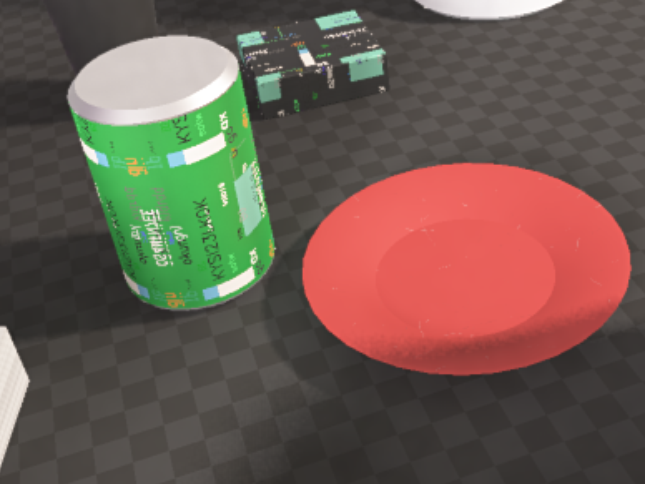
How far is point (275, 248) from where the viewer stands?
0.486 m

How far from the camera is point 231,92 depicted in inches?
16.01

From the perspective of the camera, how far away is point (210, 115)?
1.308ft

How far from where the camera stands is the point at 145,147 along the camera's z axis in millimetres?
396

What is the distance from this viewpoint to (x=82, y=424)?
410 millimetres

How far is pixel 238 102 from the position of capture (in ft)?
1.358

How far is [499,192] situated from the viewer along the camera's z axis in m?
0.480

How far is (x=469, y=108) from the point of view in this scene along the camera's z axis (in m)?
0.568
